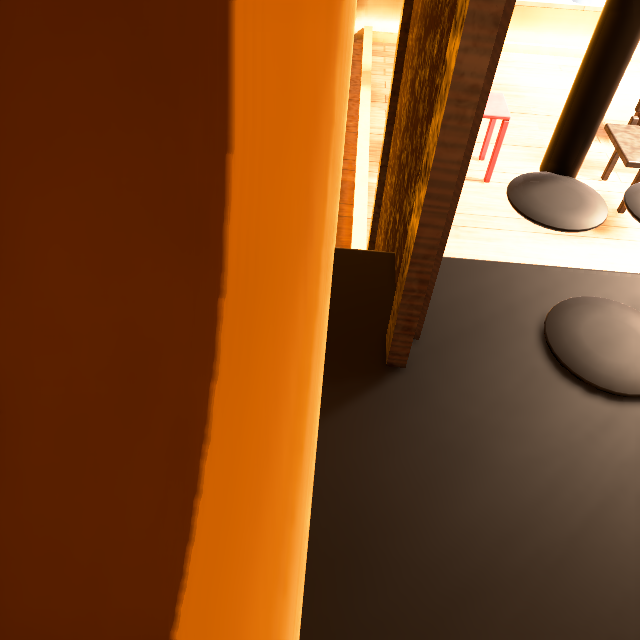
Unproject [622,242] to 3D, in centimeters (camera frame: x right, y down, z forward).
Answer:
(185.4, -47.5, 326.5)

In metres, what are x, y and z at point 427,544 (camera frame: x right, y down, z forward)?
(0.218, 0.455, 1.079)

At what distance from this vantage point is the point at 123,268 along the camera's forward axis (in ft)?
1.034

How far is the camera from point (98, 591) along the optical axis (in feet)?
1.051

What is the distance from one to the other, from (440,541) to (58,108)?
1.074 metres

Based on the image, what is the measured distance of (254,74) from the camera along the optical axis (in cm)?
2.2

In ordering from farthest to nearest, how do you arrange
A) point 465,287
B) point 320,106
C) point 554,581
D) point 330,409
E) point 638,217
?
1. point 638,217
2. point 465,287
3. point 330,409
4. point 554,581
5. point 320,106

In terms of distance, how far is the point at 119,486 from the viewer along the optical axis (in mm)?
340

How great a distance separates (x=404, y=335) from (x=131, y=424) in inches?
38.89

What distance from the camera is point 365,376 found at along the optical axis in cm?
135.2

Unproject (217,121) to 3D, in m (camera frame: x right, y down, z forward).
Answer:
(-0.099, -0.191, 0.512)

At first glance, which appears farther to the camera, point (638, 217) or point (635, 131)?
point (635, 131)

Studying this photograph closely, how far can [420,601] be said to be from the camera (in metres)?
1.008

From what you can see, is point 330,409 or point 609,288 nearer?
point 330,409

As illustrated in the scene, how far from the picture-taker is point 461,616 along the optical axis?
994 millimetres

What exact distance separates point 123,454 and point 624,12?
1.899m

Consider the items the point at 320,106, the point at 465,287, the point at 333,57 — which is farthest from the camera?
the point at 465,287

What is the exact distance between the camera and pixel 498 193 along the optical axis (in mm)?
3556

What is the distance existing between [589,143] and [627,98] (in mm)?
3442

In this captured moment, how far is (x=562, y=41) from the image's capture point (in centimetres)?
510.5

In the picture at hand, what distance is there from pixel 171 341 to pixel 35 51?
0.248 metres

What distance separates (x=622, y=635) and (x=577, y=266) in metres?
2.476

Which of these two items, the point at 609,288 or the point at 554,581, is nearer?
the point at 554,581
